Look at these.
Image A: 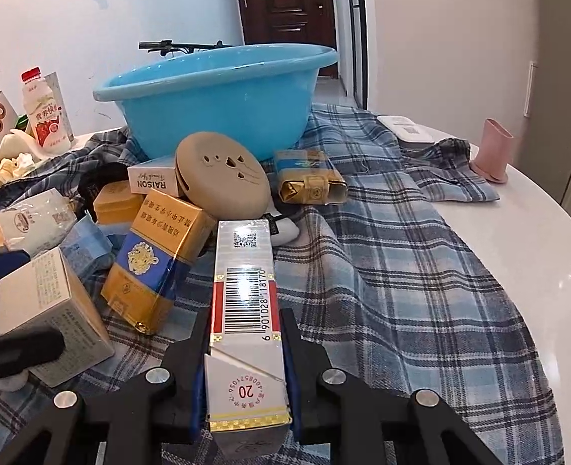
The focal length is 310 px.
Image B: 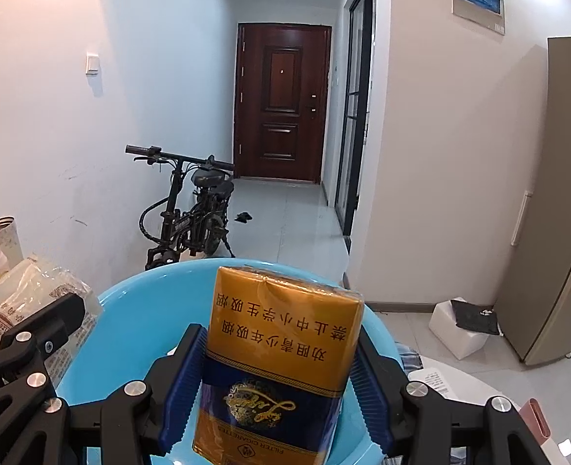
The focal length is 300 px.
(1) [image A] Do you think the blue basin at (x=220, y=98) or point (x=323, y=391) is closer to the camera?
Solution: Point (x=323, y=391).
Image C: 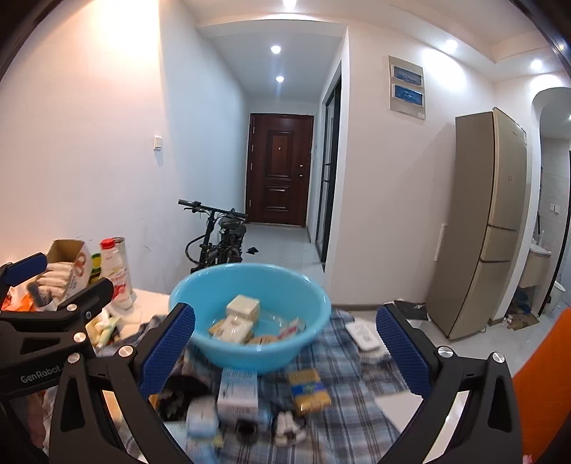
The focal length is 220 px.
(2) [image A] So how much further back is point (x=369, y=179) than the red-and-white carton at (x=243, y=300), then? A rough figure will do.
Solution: 20 cm.
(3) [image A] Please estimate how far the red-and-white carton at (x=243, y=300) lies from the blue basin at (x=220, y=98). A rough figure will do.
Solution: 22 cm.
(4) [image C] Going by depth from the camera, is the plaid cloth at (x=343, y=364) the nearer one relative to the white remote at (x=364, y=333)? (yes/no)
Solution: Yes.
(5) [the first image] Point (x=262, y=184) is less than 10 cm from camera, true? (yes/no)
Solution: No.
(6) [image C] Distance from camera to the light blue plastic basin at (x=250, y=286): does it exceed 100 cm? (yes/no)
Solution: No.
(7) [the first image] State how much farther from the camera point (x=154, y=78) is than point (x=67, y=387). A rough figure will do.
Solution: 26 cm.
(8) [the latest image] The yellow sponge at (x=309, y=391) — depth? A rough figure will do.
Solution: 29 cm.
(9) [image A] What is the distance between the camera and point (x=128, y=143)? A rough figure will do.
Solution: 35 cm.
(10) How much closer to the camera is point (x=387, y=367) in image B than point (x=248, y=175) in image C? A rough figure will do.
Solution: 384 cm.
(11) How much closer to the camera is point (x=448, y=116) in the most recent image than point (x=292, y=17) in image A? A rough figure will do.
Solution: 199 cm.
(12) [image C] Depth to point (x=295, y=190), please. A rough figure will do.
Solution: 398 cm.
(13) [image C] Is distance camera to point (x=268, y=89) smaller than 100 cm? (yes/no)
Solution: No.
